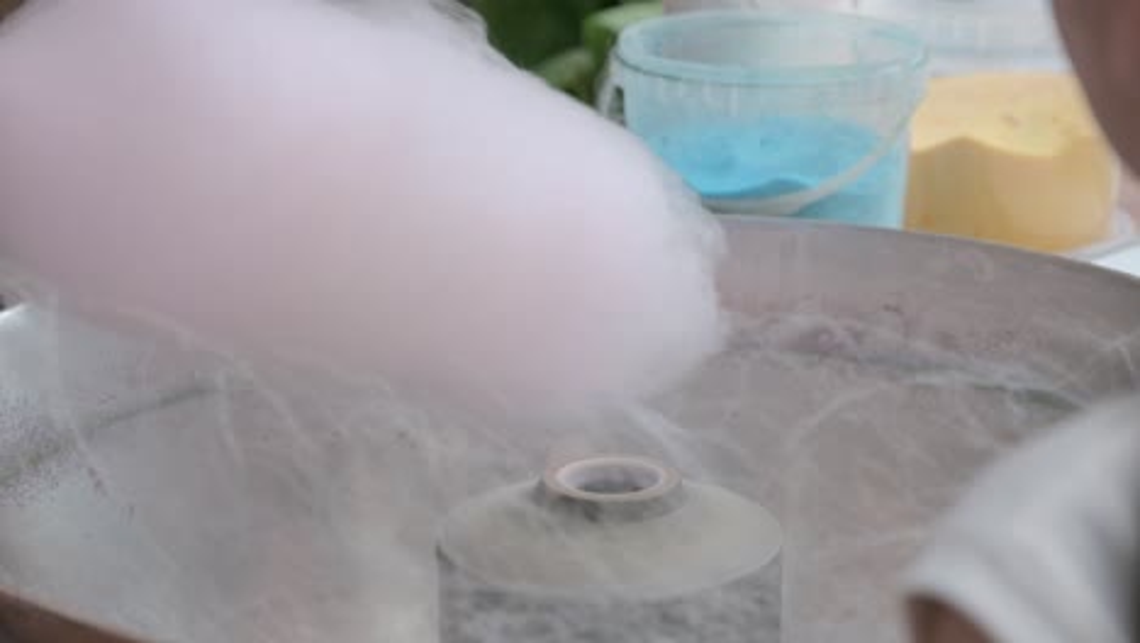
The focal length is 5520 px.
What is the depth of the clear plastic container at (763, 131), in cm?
253.4
